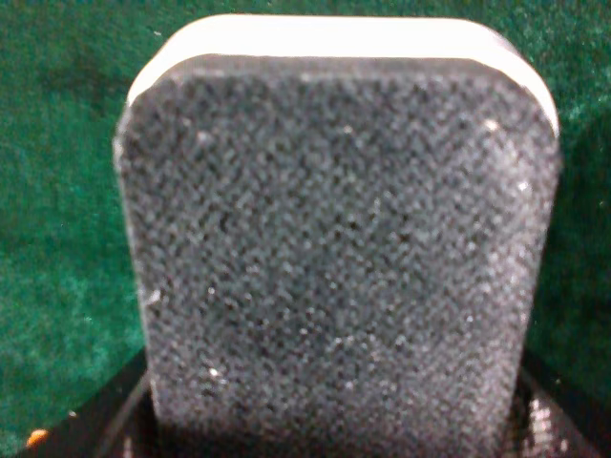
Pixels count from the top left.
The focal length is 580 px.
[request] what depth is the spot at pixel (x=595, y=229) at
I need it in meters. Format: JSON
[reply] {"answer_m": 0.192}
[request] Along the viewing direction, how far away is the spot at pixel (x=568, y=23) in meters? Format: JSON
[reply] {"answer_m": 0.181}
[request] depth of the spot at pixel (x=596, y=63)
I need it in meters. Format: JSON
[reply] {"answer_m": 0.182}
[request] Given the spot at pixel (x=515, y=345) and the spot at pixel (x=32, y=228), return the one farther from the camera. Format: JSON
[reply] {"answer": "spot at pixel (x=32, y=228)"}
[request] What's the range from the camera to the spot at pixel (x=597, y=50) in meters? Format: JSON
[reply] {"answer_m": 0.181}
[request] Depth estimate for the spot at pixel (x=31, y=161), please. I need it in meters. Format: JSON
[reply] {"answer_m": 0.249}
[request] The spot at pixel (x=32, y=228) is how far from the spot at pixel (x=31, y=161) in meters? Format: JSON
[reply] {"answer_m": 0.029}
